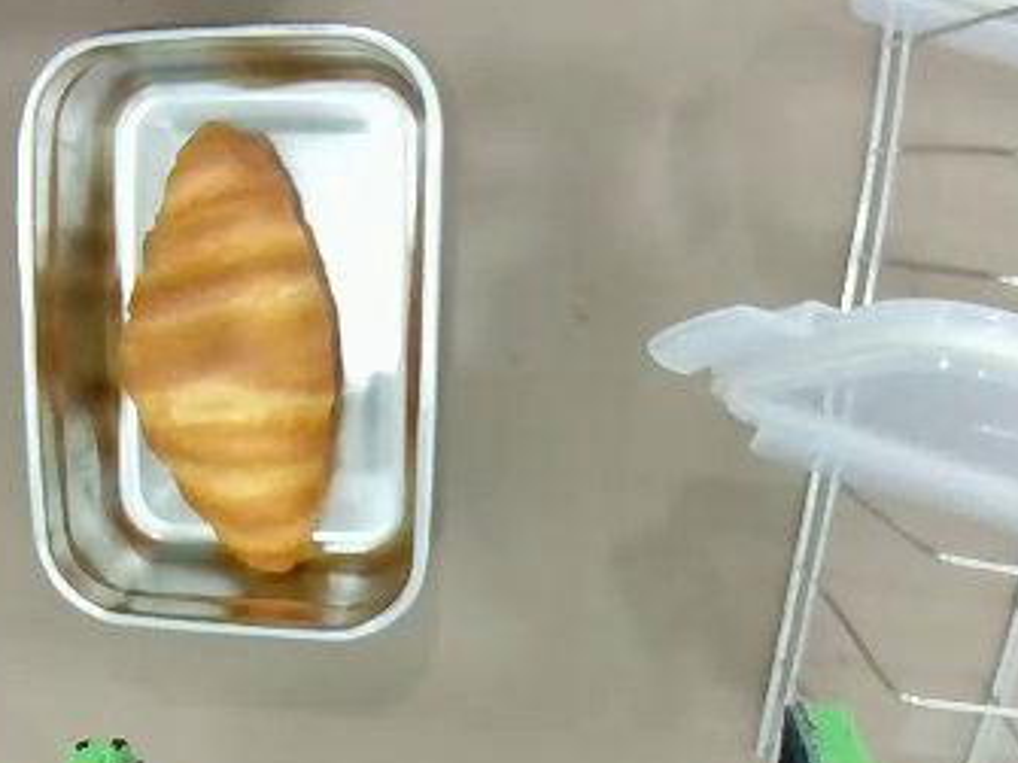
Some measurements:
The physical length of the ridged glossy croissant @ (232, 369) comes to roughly 5.4in.
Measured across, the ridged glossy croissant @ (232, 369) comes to 2.7in.
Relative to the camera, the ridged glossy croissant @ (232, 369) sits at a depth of 13.0in.
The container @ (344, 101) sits 13.8in from the camera.
